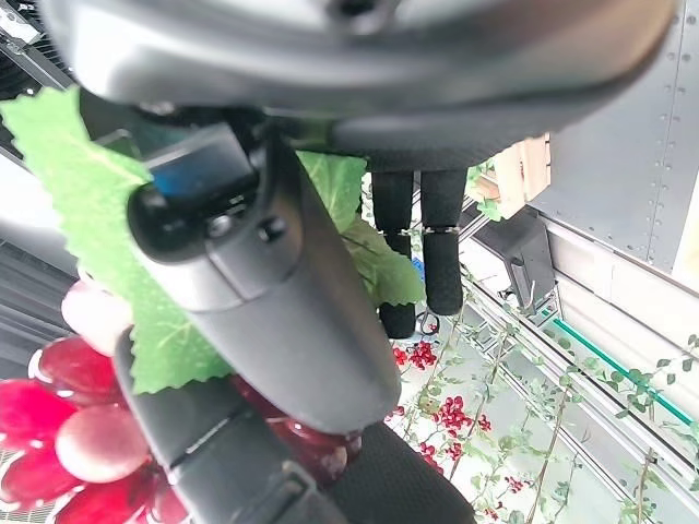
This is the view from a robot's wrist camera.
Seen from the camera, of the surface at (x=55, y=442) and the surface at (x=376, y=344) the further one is the surface at (x=55, y=442).
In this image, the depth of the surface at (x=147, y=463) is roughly 4 inches.
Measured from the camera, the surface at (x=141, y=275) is 3 inches away.
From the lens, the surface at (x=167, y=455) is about 3 inches away.
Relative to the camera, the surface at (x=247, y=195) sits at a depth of 2 inches.
